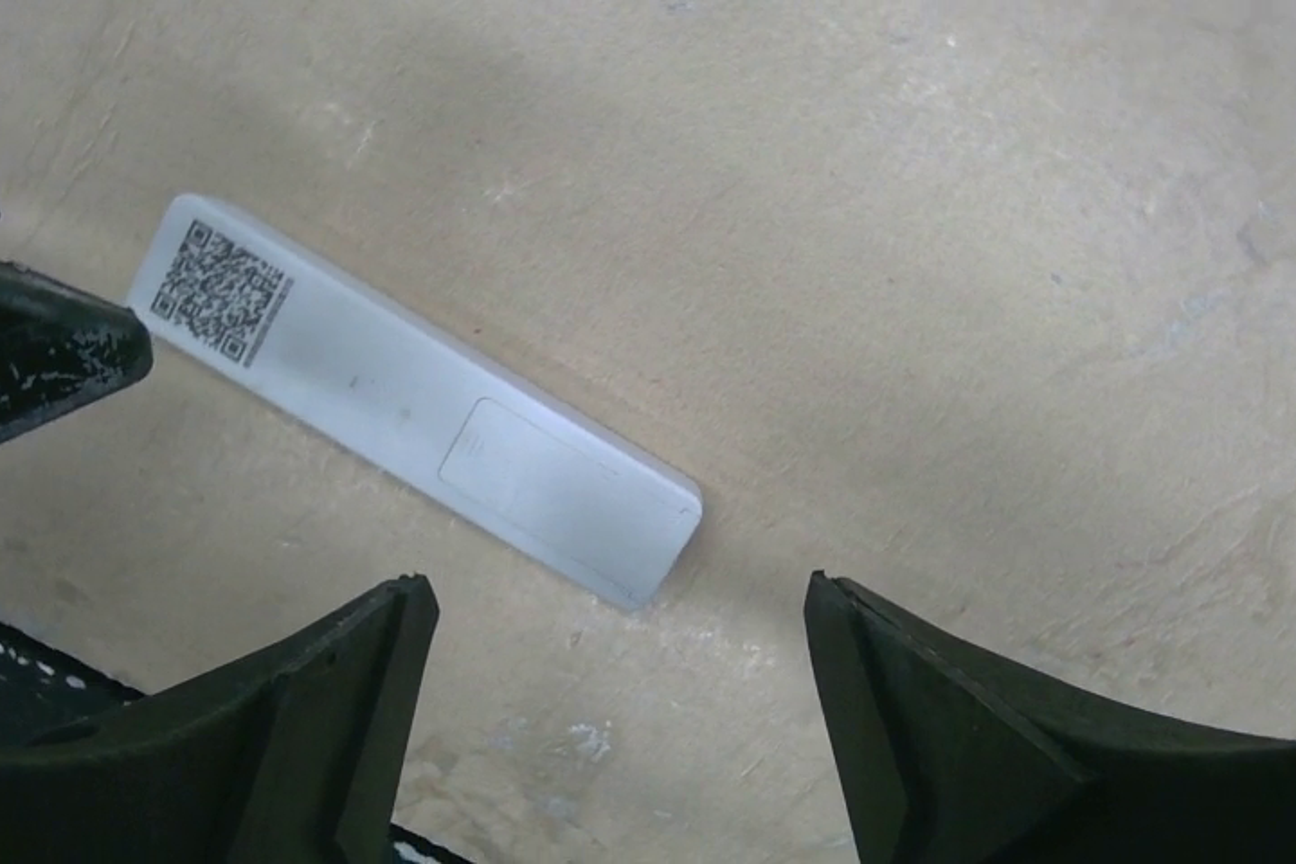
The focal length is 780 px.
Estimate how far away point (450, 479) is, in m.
0.19
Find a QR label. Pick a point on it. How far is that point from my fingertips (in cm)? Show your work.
Where the fingertips would meet: pixel (618, 581), depth ≈ 14.8 cm
QR label: pixel (224, 288), depth ≈ 18.6 cm
Forward = object depth − fingertip depth = 18.6 − 14.8 = 3.8 cm
Right of the fingertips ≈ -9.5 cm
Down from the fingertips ≈ -6.3 cm
Total distance = √(forward² + right² + down²) = √(3.8² + (-9.5)² + (-6.3)²) = 12.0 cm
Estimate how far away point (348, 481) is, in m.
0.21
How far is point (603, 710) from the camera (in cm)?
22.2
